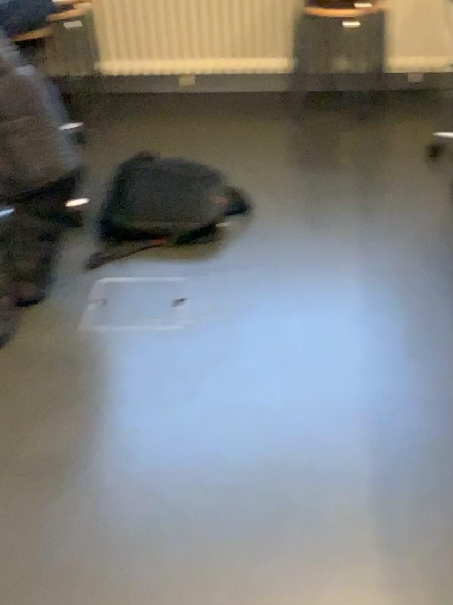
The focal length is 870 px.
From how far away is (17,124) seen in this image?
247 cm

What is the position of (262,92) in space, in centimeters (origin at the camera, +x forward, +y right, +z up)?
(404, 16, 95)

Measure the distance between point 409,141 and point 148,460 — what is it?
6.77 ft

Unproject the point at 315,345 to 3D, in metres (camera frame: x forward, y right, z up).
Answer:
(2.39, 0.24, -0.12)

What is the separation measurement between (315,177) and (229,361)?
3.92 ft

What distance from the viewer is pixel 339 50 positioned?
3925 mm

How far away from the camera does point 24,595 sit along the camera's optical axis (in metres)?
1.71

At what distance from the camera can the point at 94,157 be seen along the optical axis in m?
3.87

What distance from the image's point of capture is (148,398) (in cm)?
222

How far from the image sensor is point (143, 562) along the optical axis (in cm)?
177

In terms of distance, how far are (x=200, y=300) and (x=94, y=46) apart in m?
1.90

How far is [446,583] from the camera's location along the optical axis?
167 cm

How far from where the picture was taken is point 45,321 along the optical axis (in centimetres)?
256

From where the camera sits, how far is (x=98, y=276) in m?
2.77

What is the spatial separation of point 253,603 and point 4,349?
1.12 m

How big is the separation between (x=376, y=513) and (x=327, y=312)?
2.64ft

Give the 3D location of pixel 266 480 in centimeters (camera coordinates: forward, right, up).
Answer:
(196, 9, -40)
